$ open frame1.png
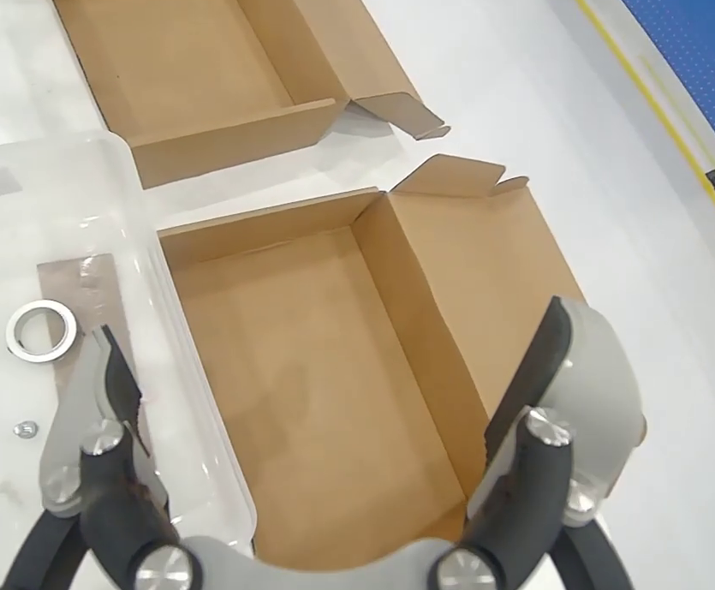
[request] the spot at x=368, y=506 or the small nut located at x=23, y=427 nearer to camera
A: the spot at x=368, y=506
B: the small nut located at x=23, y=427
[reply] B
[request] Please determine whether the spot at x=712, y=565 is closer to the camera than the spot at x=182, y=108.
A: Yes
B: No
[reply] B
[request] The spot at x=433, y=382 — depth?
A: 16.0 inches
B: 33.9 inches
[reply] A
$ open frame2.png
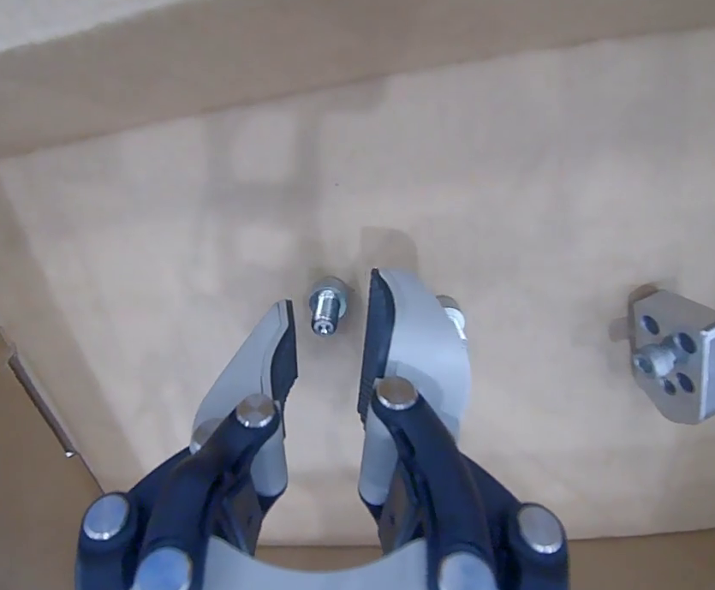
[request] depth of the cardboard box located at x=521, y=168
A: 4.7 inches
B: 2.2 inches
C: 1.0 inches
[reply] A
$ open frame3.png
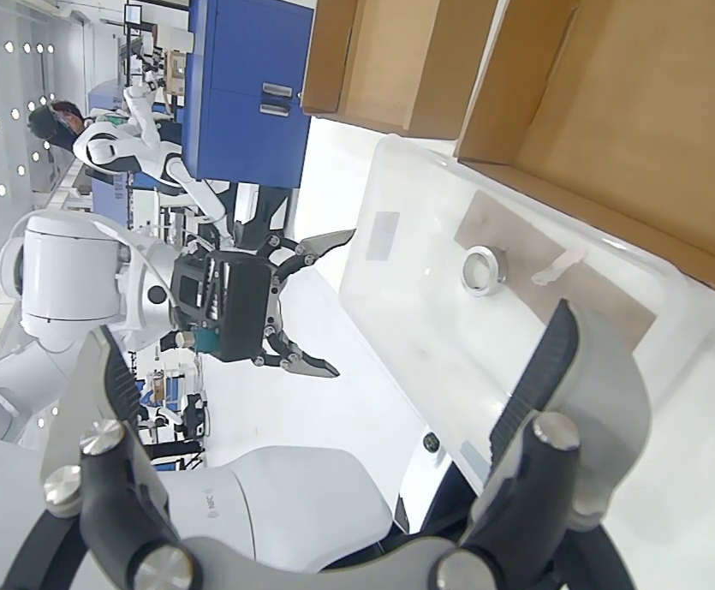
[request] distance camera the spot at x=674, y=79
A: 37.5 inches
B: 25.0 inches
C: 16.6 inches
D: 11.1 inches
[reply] D
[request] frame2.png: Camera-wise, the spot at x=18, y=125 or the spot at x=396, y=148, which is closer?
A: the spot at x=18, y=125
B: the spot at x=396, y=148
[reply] A
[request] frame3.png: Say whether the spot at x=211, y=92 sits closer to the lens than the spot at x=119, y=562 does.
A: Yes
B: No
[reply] B
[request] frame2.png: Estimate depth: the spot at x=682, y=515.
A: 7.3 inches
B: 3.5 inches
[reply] A
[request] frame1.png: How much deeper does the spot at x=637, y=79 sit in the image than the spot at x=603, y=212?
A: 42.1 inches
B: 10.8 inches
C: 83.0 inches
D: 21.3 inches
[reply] D
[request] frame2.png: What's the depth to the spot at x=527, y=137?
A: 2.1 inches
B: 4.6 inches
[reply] B
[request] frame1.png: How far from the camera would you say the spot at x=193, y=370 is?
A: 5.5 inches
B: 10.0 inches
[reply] B
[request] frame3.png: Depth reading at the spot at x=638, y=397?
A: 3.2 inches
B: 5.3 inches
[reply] A
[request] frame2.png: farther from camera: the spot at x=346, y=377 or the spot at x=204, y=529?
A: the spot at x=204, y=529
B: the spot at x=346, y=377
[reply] B
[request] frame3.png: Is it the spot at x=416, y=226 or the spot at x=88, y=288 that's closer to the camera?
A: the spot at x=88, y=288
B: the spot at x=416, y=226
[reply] A
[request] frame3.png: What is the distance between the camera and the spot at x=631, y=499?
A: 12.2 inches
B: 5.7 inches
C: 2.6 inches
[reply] A
